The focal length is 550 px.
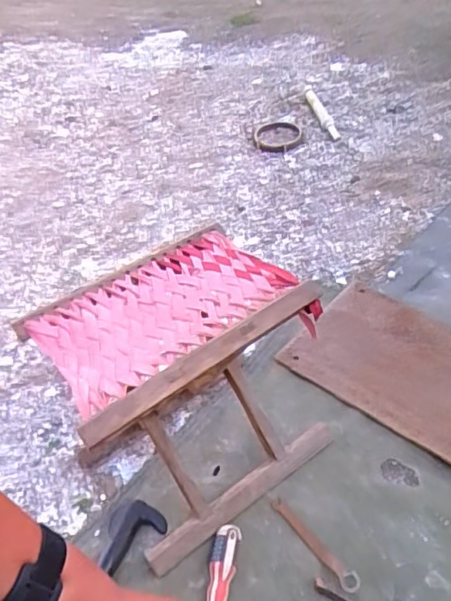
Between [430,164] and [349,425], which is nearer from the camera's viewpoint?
[349,425]

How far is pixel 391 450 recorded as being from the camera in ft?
2.674

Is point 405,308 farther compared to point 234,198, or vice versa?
point 234,198

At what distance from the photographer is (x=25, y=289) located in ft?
4.070

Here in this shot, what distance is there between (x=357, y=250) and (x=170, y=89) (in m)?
1.023

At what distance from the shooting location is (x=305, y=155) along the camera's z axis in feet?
4.726

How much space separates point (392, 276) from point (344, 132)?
1.940 ft

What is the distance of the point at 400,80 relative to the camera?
164.8cm

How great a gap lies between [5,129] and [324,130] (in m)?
1.079

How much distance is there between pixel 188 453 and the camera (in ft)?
2.860

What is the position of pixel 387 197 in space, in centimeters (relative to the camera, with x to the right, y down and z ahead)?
(38.5, -24.5, 128.5)

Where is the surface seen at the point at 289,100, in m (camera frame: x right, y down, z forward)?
(0.193, -0.605, 1.647)

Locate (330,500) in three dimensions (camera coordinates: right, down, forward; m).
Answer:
(0.150, 0.283, 0.773)

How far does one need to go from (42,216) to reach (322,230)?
731 mm

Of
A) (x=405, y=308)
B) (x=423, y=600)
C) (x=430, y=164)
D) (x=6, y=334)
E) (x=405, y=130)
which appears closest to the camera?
(x=423, y=600)

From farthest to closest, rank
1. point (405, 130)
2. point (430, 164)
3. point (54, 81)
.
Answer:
point (54, 81) → point (405, 130) → point (430, 164)

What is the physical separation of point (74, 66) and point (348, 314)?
67.18 inches

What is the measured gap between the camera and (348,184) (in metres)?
1.342

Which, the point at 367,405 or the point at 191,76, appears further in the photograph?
the point at 191,76

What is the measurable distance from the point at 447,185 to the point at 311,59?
787 mm

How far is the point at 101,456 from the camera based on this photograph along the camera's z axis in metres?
0.892

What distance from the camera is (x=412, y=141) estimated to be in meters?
1.420

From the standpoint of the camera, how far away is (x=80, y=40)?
2.325 m
